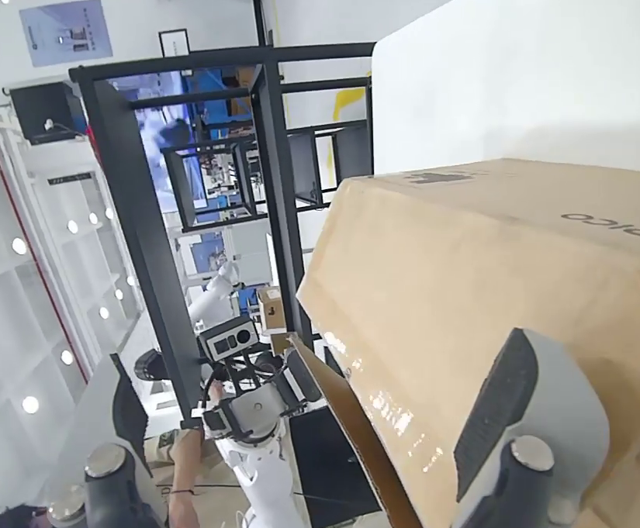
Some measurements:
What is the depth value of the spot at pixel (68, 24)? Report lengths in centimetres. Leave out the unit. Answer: 295.7
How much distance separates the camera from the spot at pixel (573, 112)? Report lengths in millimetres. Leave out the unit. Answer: 275
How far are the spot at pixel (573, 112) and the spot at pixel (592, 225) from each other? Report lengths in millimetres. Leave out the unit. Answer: 188
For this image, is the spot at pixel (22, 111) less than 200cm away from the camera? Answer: no
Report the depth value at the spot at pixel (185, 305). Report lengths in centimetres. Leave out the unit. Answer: 102.9
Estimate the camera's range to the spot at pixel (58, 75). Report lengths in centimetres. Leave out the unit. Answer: 304.3
